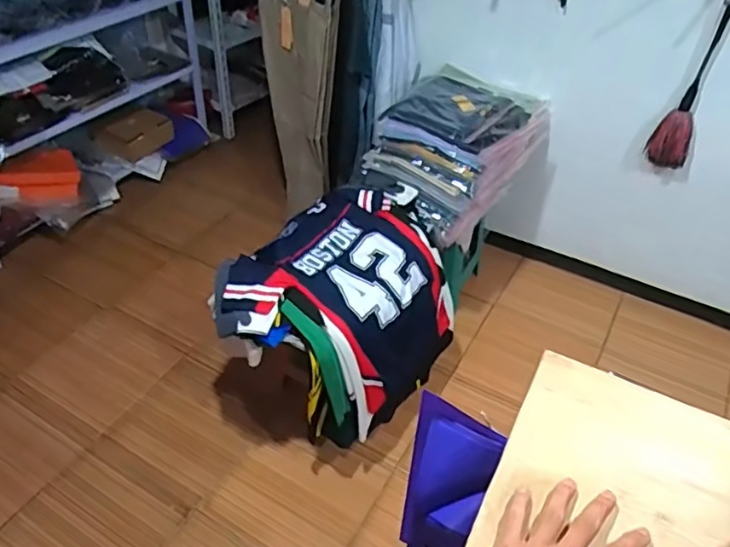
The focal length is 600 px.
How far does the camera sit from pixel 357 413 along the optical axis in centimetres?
151.5

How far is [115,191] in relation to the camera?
8.128ft

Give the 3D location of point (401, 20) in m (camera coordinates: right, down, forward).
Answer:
(0.118, -0.832, 1.982)

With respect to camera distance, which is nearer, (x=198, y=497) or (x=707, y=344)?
(x=198, y=497)

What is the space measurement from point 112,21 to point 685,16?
191.4cm

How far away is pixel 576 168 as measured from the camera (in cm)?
207.1

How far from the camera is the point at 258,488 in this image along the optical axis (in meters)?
1.628

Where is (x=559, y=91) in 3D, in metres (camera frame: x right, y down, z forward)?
(0.621, -0.585, 1.965)

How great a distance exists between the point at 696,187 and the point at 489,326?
78.1 centimetres

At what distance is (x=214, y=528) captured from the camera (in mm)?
1556

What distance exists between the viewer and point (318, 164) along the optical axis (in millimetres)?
2154

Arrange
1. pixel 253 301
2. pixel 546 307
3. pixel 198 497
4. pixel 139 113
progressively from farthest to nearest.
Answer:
pixel 139 113 > pixel 546 307 > pixel 198 497 > pixel 253 301

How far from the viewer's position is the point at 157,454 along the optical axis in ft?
5.582

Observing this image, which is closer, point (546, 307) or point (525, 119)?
point (525, 119)

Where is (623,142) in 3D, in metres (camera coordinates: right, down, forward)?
(0.820, -0.416, 1.953)

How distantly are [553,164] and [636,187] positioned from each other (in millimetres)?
272

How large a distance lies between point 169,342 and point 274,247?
60.3 centimetres

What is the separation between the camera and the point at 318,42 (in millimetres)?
1899

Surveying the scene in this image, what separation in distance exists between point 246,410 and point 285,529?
1.233ft

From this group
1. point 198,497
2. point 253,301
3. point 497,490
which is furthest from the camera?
point 198,497

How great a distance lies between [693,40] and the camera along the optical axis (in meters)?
1.702

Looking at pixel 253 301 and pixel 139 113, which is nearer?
pixel 253 301

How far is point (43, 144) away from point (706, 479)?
2.275m
